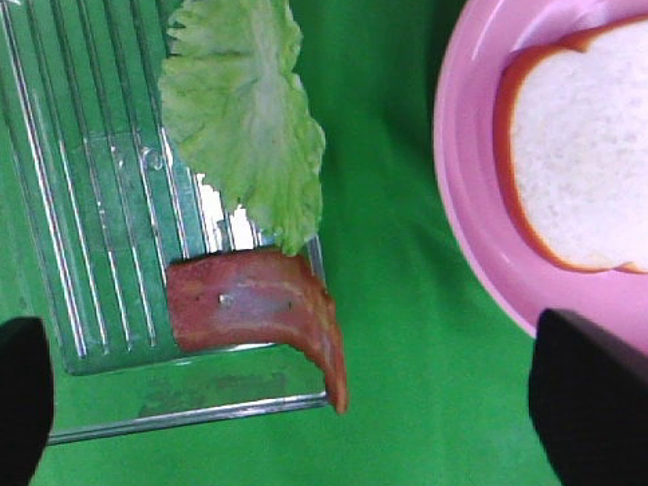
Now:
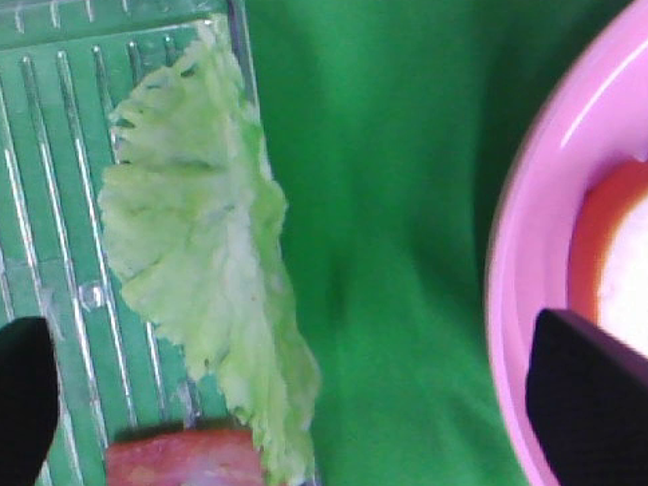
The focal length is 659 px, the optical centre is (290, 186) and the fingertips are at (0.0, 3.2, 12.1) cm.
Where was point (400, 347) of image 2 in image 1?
[377, 189]
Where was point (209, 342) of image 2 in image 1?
[240, 184]
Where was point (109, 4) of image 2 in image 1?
out of view
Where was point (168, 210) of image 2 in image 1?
[209, 89]
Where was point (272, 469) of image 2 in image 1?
[291, 246]
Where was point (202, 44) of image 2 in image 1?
out of view
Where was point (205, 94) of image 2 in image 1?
[236, 0]
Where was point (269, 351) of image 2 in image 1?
[286, 176]
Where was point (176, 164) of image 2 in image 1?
[215, 53]
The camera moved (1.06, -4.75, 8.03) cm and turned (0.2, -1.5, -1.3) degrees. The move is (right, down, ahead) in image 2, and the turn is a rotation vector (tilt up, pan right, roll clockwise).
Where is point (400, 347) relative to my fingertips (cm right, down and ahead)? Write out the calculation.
Match in image 1: (377, 189)
Lens distortion: small
Corrected for the turn = (377, 189) rotated by (-0.2, 1.5, 1.3) degrees = (395, 193)
Shift in y = 193 - 347 = -154 px
Pixels from centre = 193 - 186 = 7 px
Depth = (focal length · move down - pixels from centre · move ahead) / shift = (659 · (-4.75) - 7 · 8.03) / (-154) = (-3130.25 - 56.21) / (-154) = -3186.46 / (-154) = 20.7 cm
Right of the camera = (x - centre x) · depth / focal length = (400 - 290) · 20.7 / 659 = 3.5 cm
Down from the camera = (y - centre y) · depth / focal length = (347 - 186) · 20.7 / 659 = 5.1 cm
Offset = (right, down, depth) - fingertips = (3.5, 5.1, 20.7) - (0.0, 3.2, 12.1) = (3.5, 1.9, 8.6) cm
Between the fingers? no
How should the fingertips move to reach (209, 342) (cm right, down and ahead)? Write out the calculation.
Match in image 1: (240, 184)
Lens distortion: small
Corrected for the turn = (240, 184) rotated by (-0.2, 1.5, 1.3) degrees = (257, 185)
Shift in y = 185 - 342 = -157 px
Pixels from centre = 185 - 186 = -1 px
Depth = (focal length · move down - pixels from centre · move ahead) / shift = (659 · (-4.75) - (-1) · 8.03) / (-157) = (-3130.25 - (-8.03)) / (-157) = -3122.22 / (-157) = 19.9 cm
Right of the camera = (x - centre x) · depth / focal length = (209 - 290) · 19.9 / 659 = -2.4 cm
Down from the camera = (y - centre y) · depth / focal length = (342 - 186) · 19.9 / 659 = 4.7 cm
Offset = (right, down, depth) - fingertips = (-2.4, 4.7, 19.9) - (0.0, 3.2, 12.1) = (-2.4, 1.5, 7.8) cm
Between the fingers? no
